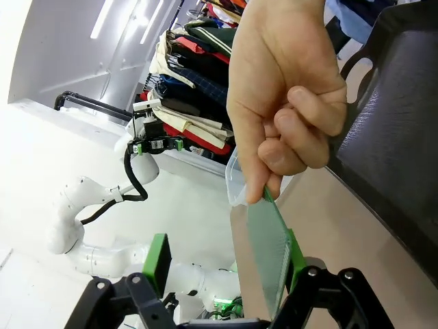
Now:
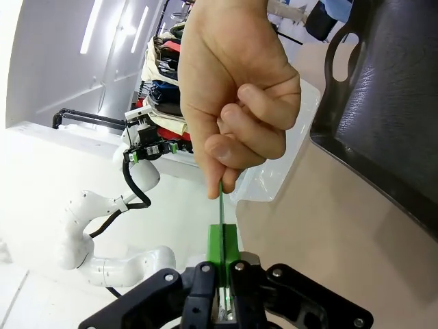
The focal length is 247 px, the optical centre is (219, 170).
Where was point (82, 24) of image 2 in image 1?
[96, 9]
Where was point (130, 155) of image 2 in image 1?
[134, 146]
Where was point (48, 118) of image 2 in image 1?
[50, 98]
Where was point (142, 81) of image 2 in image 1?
[149, 74]
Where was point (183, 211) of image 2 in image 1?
[174, 208]
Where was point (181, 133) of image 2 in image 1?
[181, 130]
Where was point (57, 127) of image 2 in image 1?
[58, 109]
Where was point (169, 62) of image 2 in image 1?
[179, 57]
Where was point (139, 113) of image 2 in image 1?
[148, 106]
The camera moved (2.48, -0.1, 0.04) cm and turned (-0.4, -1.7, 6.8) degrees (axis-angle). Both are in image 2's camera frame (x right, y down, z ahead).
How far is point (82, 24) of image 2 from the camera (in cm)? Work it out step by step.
In image 1: (96, 9)
Lens distortion: too large to triangulate
Estimated depth ≈ 218.3 cm
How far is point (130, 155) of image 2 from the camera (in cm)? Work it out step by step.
In image 1: (134, 146)
Lens distortion: too large to triangulate
Estimated depth ≈ 57.8 cm
